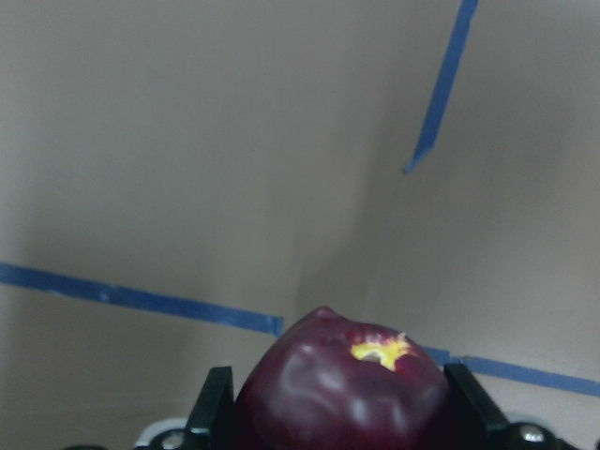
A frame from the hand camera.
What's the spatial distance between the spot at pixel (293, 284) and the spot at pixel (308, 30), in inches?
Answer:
~5.1 in
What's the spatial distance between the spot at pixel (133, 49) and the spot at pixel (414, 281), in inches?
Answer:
~7.3 in
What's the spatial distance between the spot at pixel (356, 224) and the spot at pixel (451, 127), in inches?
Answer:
~3.0 in
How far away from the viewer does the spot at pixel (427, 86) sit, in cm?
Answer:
Roughly 23.3 cm.
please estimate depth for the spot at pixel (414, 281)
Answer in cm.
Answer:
Maybe 24.4 cm.
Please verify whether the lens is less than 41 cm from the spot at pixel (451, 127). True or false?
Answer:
true
